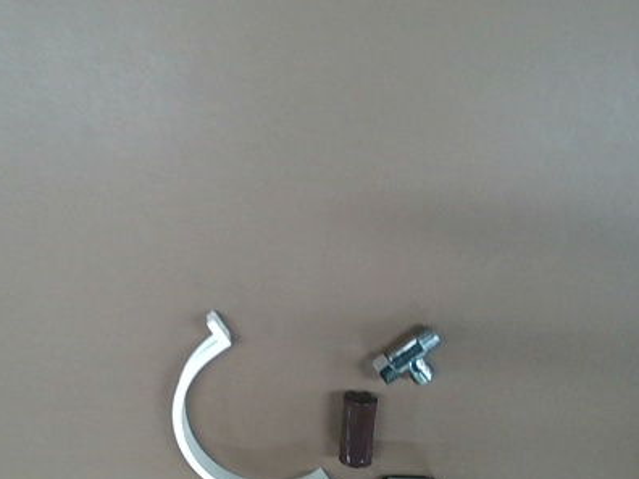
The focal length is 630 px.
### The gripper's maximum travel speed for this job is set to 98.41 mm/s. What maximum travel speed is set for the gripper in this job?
The maximum travel speed is set to 98.41 mm/s.

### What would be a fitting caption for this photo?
A few small parts lie scattered on a plain surface.

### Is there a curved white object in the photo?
Yes, there is a curved white object in the photo.

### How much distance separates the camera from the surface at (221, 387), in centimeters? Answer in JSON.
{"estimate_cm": 53.0}

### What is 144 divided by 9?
144 divided by 9 is 16.

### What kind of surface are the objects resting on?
They are resting on a plain, flat, brownish surface.

